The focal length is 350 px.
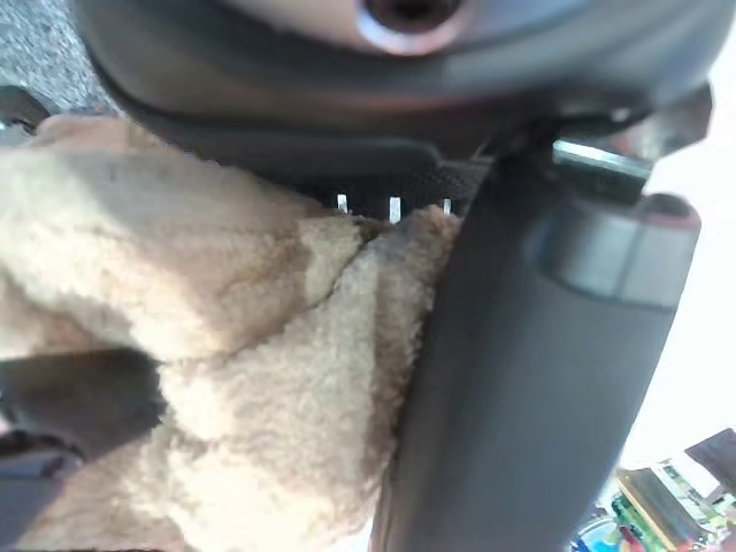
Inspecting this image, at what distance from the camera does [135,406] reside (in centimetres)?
7.9

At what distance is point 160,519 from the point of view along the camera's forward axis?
84mm

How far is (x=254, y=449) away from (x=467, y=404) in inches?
1.71

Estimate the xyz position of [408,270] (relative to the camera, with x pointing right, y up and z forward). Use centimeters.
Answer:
(0.5, 0.4, 7.2)

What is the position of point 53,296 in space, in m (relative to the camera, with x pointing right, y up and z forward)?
(-0.074, -0.001, 0.078)

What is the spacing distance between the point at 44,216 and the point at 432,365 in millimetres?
87

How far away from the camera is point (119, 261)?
0.071 metres

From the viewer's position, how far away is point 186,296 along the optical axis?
7.1 centimetres

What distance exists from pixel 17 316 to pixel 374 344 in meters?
0.081

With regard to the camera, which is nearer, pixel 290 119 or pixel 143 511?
pixel 290 119

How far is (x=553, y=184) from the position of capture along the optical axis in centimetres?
4.9

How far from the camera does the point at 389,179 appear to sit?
0.073 m

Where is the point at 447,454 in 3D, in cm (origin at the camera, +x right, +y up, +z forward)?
(1.1, -3.0, 6.4)

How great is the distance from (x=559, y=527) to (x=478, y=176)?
0.068 meters

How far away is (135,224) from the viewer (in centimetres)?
7.1

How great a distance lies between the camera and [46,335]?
8.0cm

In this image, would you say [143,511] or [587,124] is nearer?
[587,124]

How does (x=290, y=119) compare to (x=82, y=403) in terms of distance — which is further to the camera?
(x=82, y=403)

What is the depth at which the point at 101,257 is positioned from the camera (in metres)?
0.072

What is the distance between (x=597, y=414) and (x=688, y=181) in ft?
1.023
